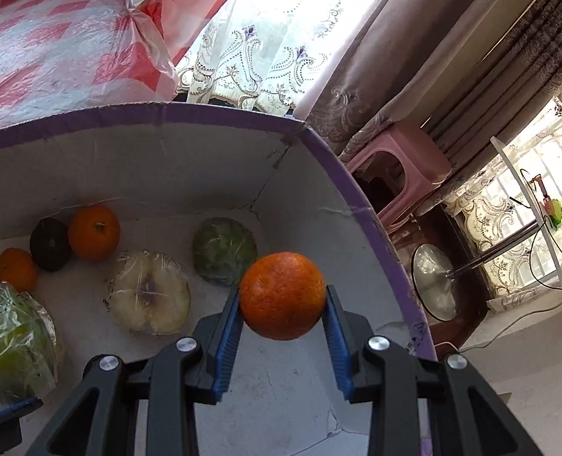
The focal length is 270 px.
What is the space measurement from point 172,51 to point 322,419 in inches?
18.05

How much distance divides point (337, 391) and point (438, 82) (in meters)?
1.13

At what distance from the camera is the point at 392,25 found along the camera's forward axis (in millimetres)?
587

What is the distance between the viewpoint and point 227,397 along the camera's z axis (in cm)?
17.2

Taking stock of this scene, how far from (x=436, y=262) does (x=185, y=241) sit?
1415 millimetres

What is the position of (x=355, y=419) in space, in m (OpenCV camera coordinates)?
(0.060, 0.157, 0.171)

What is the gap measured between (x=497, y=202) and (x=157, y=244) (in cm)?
160.7

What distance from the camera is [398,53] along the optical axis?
0.65 metres

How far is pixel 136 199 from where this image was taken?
0.20 meters

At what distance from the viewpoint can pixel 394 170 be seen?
49.59 inches

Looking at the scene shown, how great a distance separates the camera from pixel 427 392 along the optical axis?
0.06m

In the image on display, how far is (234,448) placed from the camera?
0.493 feet

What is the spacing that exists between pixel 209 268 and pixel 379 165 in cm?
118.2

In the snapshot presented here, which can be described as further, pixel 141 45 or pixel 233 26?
pixel 233 26

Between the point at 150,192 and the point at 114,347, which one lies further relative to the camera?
the point at 150,192

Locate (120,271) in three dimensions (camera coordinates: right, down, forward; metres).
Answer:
(-0.111, 0.030, 0.159)

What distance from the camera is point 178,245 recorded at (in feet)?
0.71

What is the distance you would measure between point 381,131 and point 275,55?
48.1 centimetres

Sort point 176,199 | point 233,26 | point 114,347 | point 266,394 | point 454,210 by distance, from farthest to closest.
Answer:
point 454,210, point 233,26, point 176,199, point 266,394, point 114,347

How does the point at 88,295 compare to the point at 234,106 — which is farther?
the point at 234,106

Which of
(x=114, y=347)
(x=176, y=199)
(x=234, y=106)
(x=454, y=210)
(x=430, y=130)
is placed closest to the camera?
(x=114, y=347)

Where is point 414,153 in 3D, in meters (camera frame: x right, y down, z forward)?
(0.460, -0.258, 0.810)

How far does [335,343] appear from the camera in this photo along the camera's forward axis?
85 millimetres
